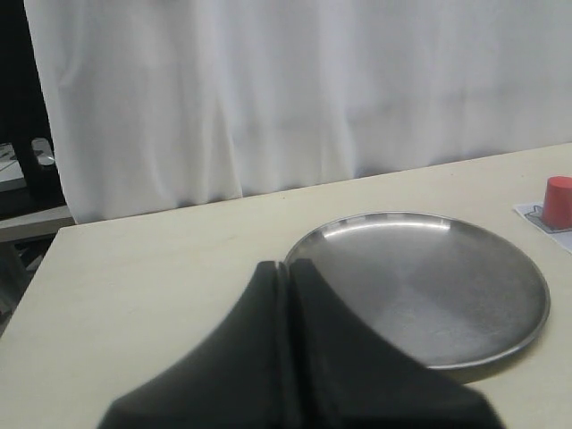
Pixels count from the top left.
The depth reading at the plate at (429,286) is 440mm.
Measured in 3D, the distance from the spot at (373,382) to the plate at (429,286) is 406mm.
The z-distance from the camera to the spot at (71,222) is 711mm.
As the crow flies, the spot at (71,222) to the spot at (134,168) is 160mm.
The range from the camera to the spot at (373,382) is 61mm.
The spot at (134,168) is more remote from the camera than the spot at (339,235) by 109mm.
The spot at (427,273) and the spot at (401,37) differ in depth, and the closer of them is the spot at (427,273).
